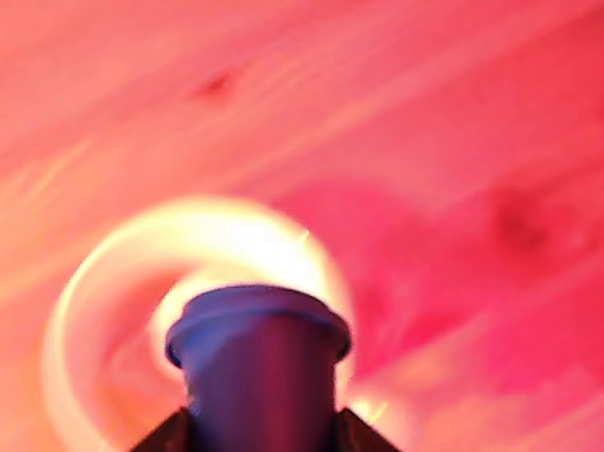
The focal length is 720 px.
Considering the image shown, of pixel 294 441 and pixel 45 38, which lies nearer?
pixel 294 441

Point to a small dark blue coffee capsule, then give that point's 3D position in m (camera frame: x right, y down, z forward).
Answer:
(260,427), at (-0.006, 0.032, 0.112)

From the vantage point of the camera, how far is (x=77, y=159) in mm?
290

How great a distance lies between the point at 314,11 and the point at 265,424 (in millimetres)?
242

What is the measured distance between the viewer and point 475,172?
0.30 meters

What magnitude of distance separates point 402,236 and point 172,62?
0.395 feet

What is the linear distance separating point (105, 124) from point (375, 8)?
0.414 ft

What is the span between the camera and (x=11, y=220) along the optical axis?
0.28 meters

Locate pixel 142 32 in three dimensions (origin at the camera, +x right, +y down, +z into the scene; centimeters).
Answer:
(-6.8, -8.3, 31.0)

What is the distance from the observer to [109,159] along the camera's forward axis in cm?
29.1

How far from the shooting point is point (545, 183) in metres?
0.31

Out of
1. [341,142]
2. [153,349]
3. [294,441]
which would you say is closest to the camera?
[294,441]

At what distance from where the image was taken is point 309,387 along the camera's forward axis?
117 mm

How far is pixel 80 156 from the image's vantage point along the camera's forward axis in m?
0.29

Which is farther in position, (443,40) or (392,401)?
(443,40)

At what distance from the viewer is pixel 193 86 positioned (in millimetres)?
305

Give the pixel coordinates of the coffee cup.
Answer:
[80, 312]

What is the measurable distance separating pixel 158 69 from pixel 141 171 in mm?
46

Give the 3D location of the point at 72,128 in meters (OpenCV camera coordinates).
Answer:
(-0.095, -0.041, 0.294)
